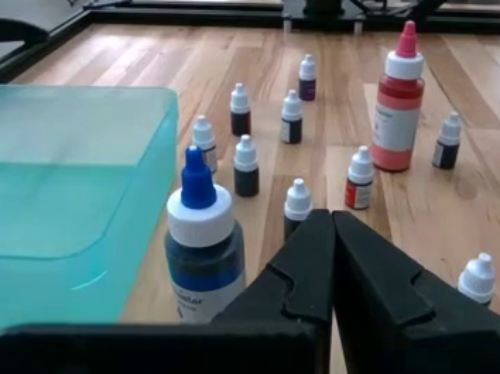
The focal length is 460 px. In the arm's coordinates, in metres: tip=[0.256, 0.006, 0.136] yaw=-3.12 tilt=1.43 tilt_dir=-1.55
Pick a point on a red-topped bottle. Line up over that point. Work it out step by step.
Red-topped bottle: at (400, 89)
Where the gripper would land: below the image
Error right in the image ≈ 0.069 m
Error up in the image ≈ 0.240 m
Image right, in the arm's axes = (cos(yaw), sin(yaw)) = (cos(-3.12), sin(-3.12)) = (-1.000, -0.022)
Image up, in the arm's axes = (-sin(yaw), cos(yaw)) = (0.022, -1.000)
Move = error right × image right + error up × image up = 0.069 × (-1.000, -0.022) + 0.240 × (0.022, -1.000) = (-0.064, -0.242) m
Goal = tip + move = (0.256, 0.006) + (-0.064, -0.242) = (0.192, -0.236) m
Distance to move = √((-0.064)² + (-0.242)²) = 0.250 m
Lined up already (within 0.02 m)? 0.250 ≥ 0.02, so no
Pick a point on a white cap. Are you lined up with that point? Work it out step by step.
White cap: at (479, 275)
Where the gripper would land: below the image
Error right in the image ≈ 0.084 m
Error up in the image ≈ 0.090 m
Image right, in the arm's axes = (cos(yaw), sin(yaw)) = (cos(-3.12), sin(-3.12)) = (-1.000, -0.022)
Image up, in the arm's axes = (-sin(yaw), cos(yaw)) = (0.022, -1.000)
Move = error right × image right + error up × image up = 0.084 × (-1.000, -0.022) + 0.090 × (0.022, -1.000) = (-0.082, -0.092) m
Goal = tip + move = (0.256, 0.006) + (-0.082, -0.092) = (0.174, -0.086) m
Distance to move = √((-0.082)² + (-0.092)²) = 0.123 m
Lined up (within 0.02 m)? 0.123 ≥ 0.02, so no
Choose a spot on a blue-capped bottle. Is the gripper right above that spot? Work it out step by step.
Blue-capped bottle: at (205, 250)
Where the gripper would land: below the image
Error right in the image ≈ -0.047 m
Error up in the image ≈ 0.058 m
Image right, in the arm's axes = (cos(yaw), sin(yaw)) = (cos(-3.12), sin(-3.12)) = (-1.000, -0.022)
Image up, in the arm's axes = (-sin(yaw), cos(yaw)) = (0.022, -1.000)
Move = error right × image right + error up × image up = -0.047 × (-1.000, -0.022) + 0.058 × (0.022, -1.000) = (0.048, -0.057) m
Goal = tip + move = (0.256, 0.006) + (0.048, -0.057) = (0.304, -0.051) m
Distance to move = √(0.048² + (-0.057)²) = 0.075 m
Lined up (within 0.02 m)? 0.075 ≥ 0.02, so no
